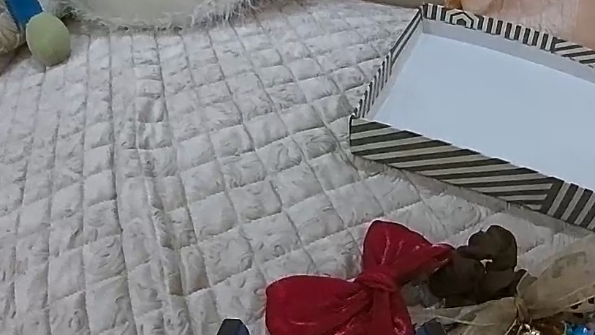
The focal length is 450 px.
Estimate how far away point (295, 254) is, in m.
0.276
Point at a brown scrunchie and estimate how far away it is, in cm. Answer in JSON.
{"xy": [479, 271], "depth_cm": 22.6}
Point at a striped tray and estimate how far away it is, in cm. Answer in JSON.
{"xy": [373, 139], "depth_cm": 31.2}
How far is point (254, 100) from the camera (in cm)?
38.4
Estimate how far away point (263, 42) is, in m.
0.452
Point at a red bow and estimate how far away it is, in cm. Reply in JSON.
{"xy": [357, 321], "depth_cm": 22.5}
